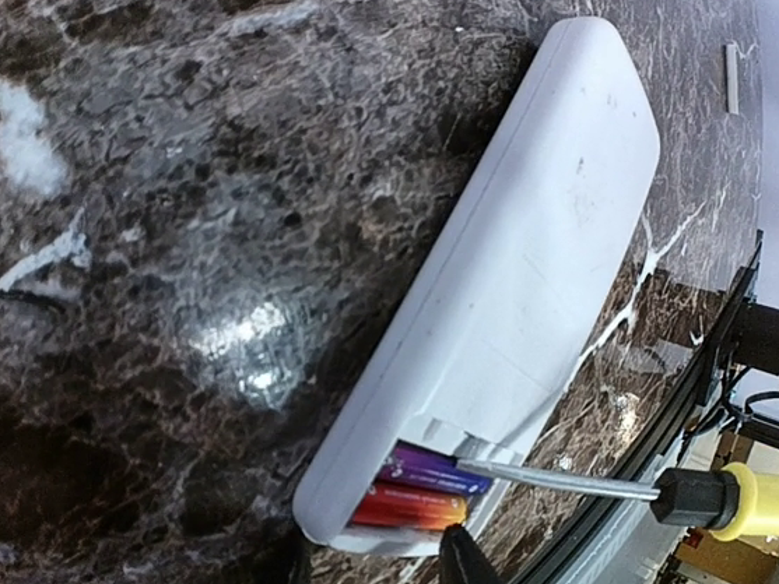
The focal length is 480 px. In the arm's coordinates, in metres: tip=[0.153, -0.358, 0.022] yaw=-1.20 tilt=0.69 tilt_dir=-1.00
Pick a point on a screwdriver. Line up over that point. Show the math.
Screwdriver: pixel (736, 502)
Where the gripper would land: (377, 547)
Gap right in the picture ≈ 0.053 m
Gap up in the picture ≈ 0.010 m
Picture right, in the arm's axes = (cos(yaw), sin(yaw)) = (cos(-1.20), sin(-1.20)) = (0.362, -0.932)
Picture up, in the arm's axes = (-sin(yaw), cos(yaw)) = (0.932, 0.362)
Move = gap right × picture right + gap up × picture up = 0.053 × (0.362, -0.932) + 0.010 × (0.932, 0.362) = (0.029, -0.046) m
Target = tip + move = (0.153, -0.358) + (0.029, -0.046) = (0.182, -0.404) m
Distance to move = √(0.029² + (-0.046)²) = 0.054 m
Lined up already (within 0.02 m)? 0.054 ≥ 0.02, so no
